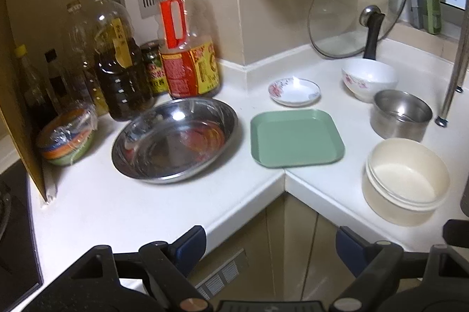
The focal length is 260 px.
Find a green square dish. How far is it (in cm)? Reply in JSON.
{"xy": [288, 137], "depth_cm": 42.2}
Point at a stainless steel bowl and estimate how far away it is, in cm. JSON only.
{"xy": [167, 145], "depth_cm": 42.2}
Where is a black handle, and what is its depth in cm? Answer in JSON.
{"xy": [376, 18], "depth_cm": 52.2}
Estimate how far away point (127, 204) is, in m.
0.34
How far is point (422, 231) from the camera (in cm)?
28.4
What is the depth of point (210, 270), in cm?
38.5
